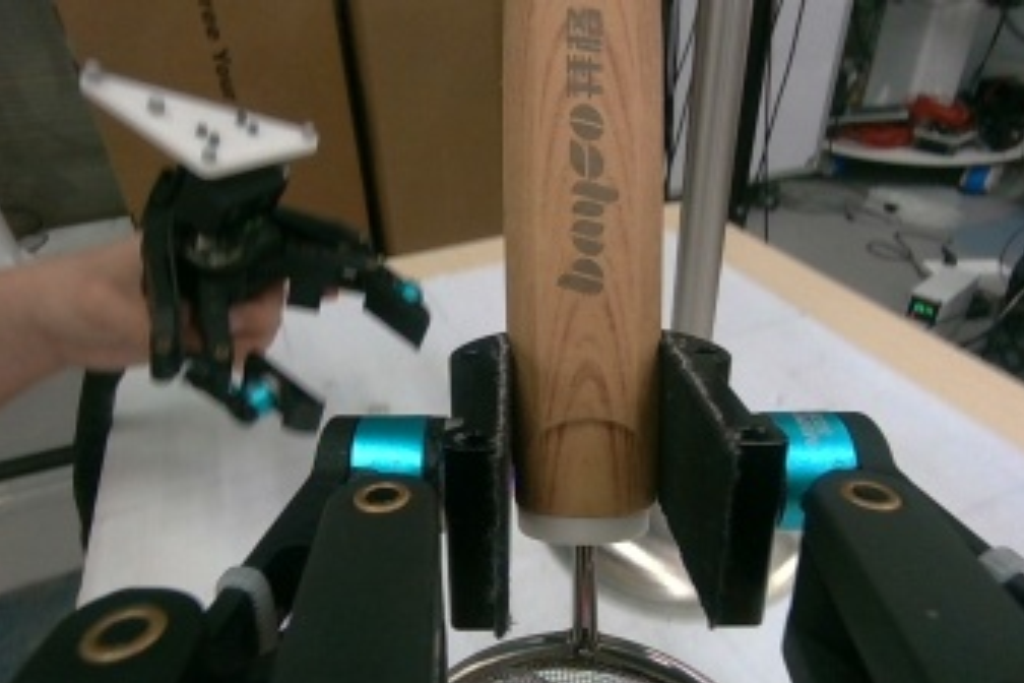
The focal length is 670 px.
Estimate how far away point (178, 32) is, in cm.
160.8
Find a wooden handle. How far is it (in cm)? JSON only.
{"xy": [583, 44], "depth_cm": 9.3}
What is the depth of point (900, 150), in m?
2.619
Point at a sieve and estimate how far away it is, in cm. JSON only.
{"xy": [574, 678], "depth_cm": 12.4}
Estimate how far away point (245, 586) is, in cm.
6.5
